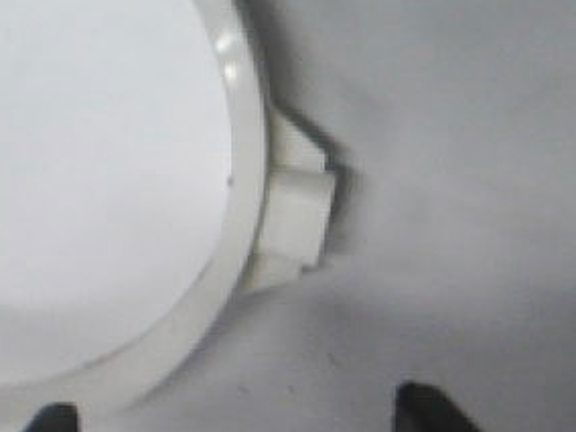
Operator: If I'm looking through this camera, how far away is the point at column 497, row 357?
Robot: 19.1 cm
Operator: How far does the camera sit from the point at column 165, row 262?
Robot: 19.0 cm
Operator: Camera-to-point at column 566, row 357 range?
Robot: 19.1 cm
Operator: what is distance of the point at column 566, row 396 to the camera
Robot: 19.2 cm
Operator: What is the true 3D distance from the point at column 165, row 262 to the point at column 566, row 357?
Robot: 7.7 cm
Operator: Tell me how far into the scene the point at column 35, row 250 sits, measured from the camera.
Robot: 19.1 cm
Operator: Depth reading at the point at column 437, row 100?
Robot: 18.1 cm
